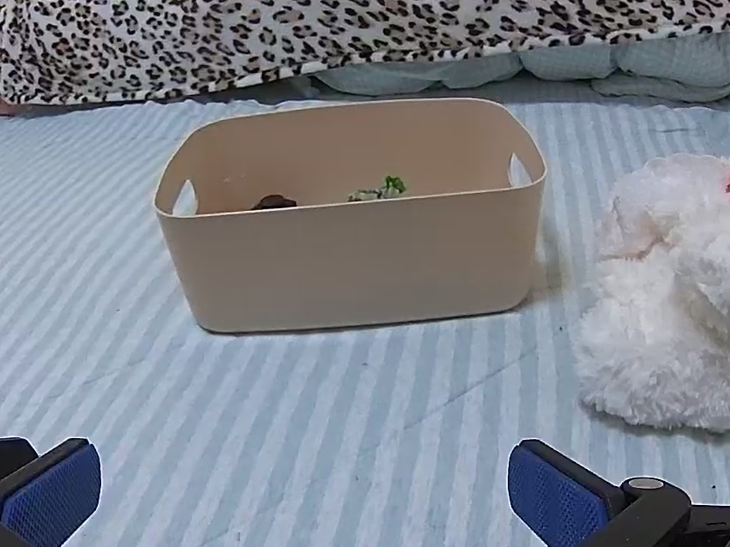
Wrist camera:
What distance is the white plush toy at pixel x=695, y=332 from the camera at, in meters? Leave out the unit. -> 0.334
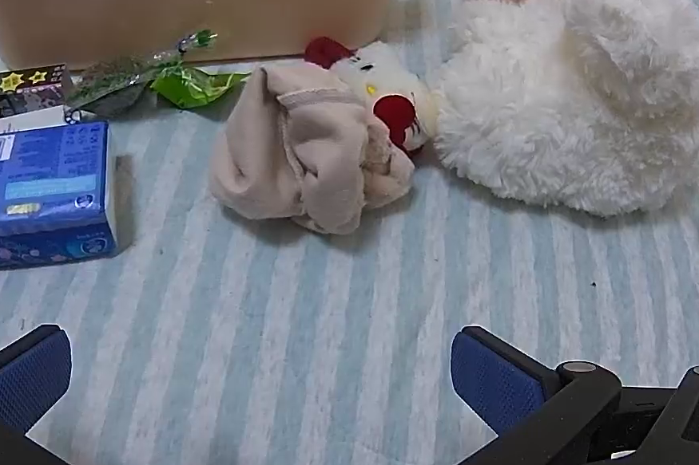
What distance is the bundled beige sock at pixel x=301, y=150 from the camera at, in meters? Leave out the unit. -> 0.262
